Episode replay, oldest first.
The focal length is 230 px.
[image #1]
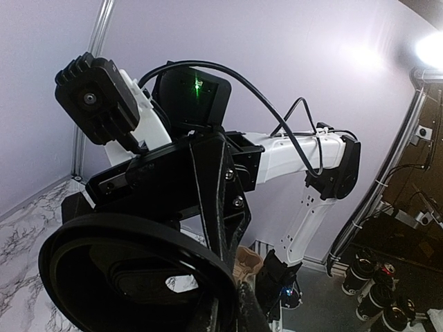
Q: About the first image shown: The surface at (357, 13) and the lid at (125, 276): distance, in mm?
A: Approximately 771 millimetres
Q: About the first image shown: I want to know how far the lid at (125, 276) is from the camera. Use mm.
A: Approximately 92 millimetres
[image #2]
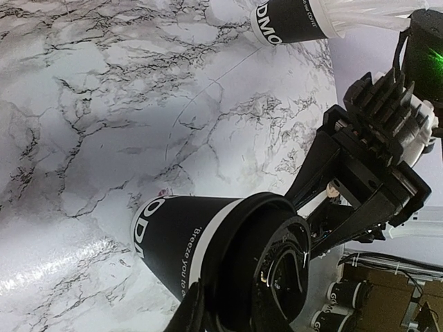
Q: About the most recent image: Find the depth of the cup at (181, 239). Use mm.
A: Approximately 118 millimetres
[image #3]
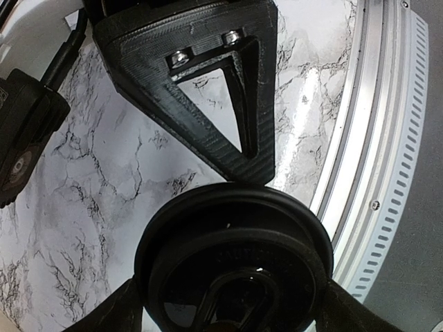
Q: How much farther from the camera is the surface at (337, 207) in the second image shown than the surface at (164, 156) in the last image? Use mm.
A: 284 millimetres
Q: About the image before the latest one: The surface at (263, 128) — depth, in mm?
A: Approximately 302 millimetres
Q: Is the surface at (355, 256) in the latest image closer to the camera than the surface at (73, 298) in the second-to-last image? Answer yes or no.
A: No
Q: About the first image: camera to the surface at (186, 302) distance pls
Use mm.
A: Approximately 99 millimetres
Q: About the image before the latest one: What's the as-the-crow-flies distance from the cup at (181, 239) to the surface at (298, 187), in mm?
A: Approximately 89 millimetres
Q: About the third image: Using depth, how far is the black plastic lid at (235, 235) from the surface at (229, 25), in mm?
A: Approximately 70 millimetres
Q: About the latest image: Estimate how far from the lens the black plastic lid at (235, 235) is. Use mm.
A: Approximately 71 millimetres
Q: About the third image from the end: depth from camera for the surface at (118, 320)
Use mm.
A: Approximately 100 millimetres
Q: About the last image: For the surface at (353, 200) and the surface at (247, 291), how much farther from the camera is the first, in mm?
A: Approximately 133 millimetres
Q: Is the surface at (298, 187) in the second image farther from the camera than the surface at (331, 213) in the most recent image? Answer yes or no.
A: No
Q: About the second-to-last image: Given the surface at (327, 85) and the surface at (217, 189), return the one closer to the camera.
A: The surface at (217, 189)
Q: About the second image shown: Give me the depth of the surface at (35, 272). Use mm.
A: Approximately 120 millimetres
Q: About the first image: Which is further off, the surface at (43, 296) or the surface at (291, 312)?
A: The surface at (291, 312)
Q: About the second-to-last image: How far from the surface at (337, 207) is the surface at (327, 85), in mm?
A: Approximately 281 millimetres
